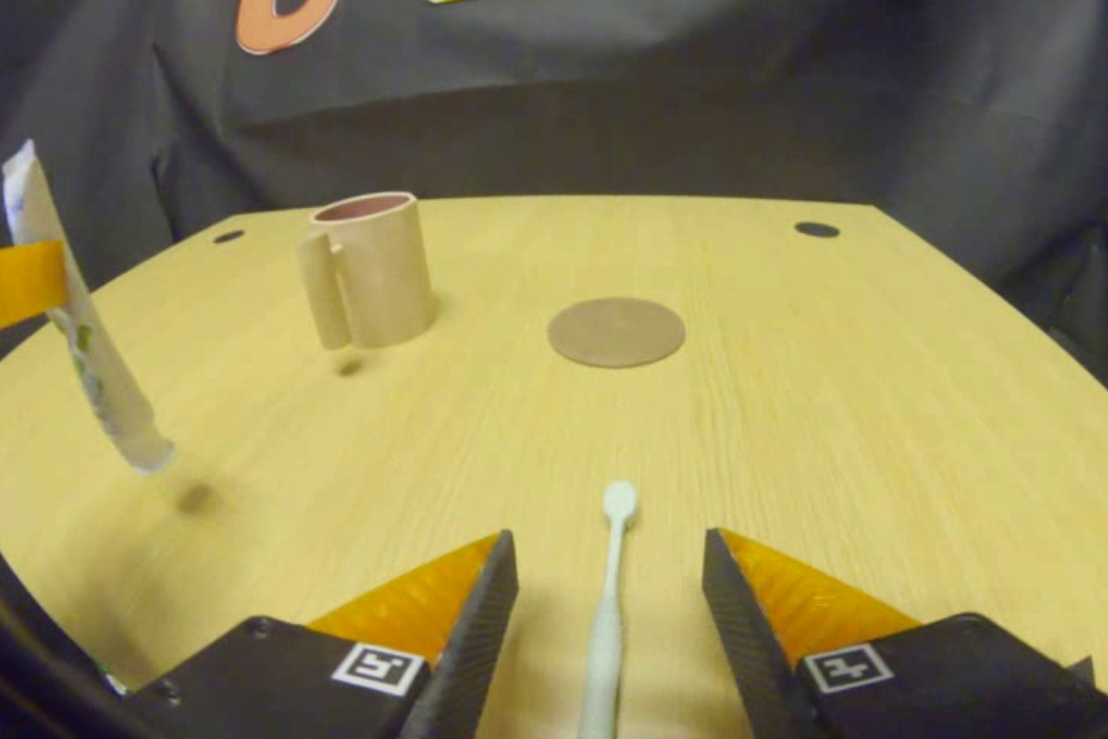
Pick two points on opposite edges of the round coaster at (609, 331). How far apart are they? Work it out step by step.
Physical span ≈ 9.3 cm
Edge pixels: (548, 333), (685, 333)
Span in pixels = 685 - 548 = 137 px
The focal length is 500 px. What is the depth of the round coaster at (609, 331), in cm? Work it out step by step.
Distance from the camera = focal length × physical span / span in pixels = 500 × 9.3 / 137 = 33.9 cm
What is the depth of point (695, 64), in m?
0.563
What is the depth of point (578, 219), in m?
0.594
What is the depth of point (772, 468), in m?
0.212
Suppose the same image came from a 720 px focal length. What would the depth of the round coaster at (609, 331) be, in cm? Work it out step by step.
Distance from the camera = focal length × physical span / span in pixels = 720 × 9.3 / 137 = 48.9 cm
